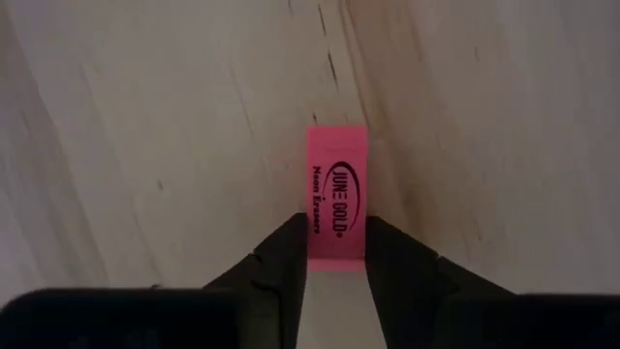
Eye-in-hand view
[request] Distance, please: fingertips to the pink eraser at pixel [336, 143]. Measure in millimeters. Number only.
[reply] 33
